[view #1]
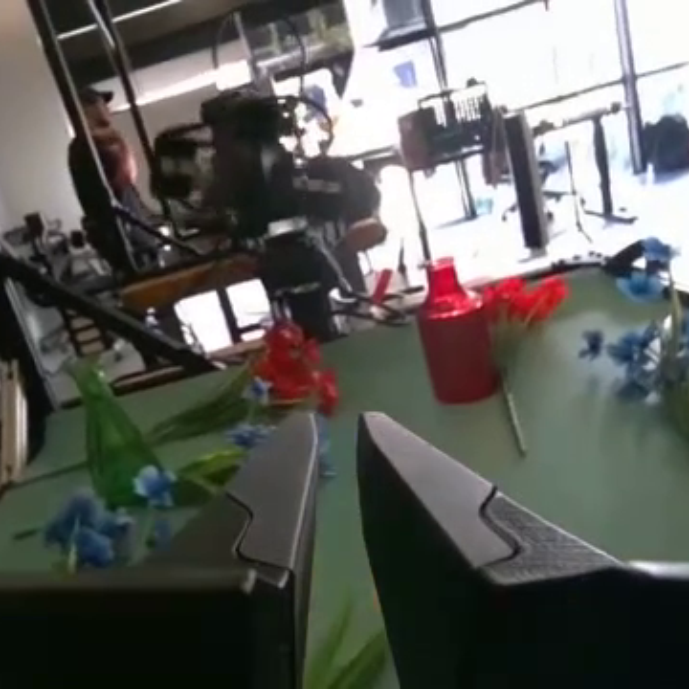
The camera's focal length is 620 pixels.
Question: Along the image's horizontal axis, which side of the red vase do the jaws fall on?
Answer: left

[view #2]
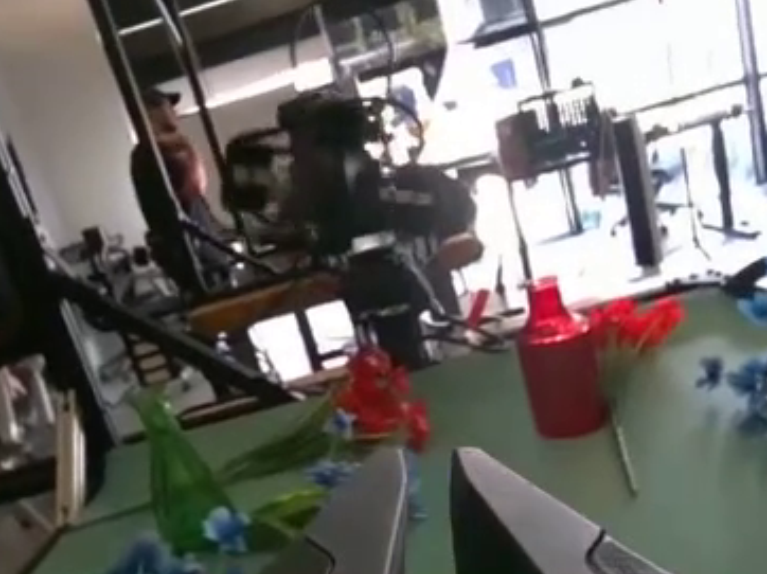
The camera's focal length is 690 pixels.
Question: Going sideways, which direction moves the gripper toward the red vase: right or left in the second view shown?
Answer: right

